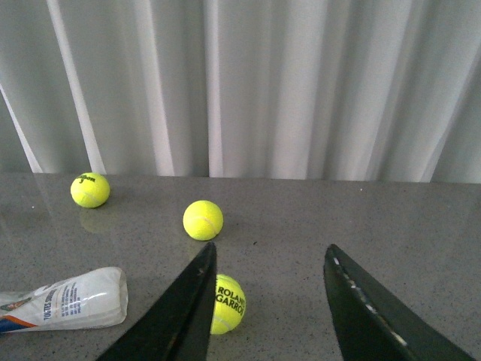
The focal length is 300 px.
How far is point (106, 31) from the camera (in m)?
0.579
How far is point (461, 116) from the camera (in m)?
0.659
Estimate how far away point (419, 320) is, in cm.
6.5
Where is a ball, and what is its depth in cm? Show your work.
Pixel: (203, 216)
Endpoints: (202, 200), (202, 240)
Apparent span = 240 - 200 = 40 px
True span ≈ 6.6 cm
Depth = focal length · true span / apparent span = 300 · 6.6 / 40 = 49.5 cm
